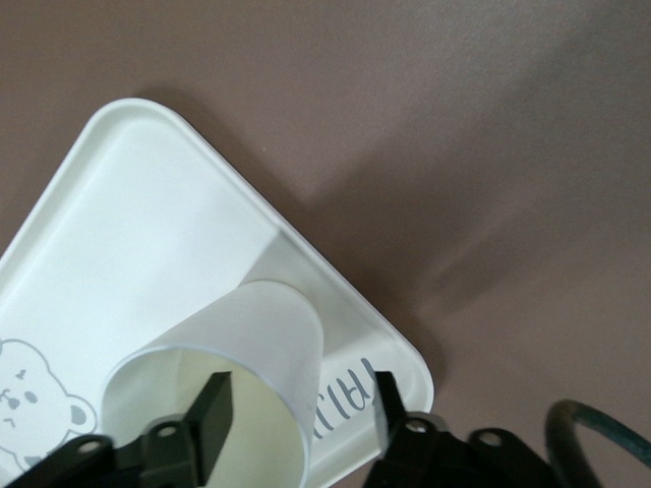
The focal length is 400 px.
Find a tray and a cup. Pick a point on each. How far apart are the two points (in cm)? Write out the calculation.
Tray: pixel (145, 228), depth ≈ 20.5 cm
Cup: pixel (260, 334), depth ≈ 14.3 cm
Difference in the image plane ≈ 8.2 cm
Depth difference = 20.5 − 14.3 = 6.2 cm
Total distance = √(difference in the image plane² + depth difference²) = √(8.2² + 6.2²) = 10.3 cm
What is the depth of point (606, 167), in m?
0.163
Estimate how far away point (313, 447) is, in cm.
22.8
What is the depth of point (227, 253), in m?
0.201
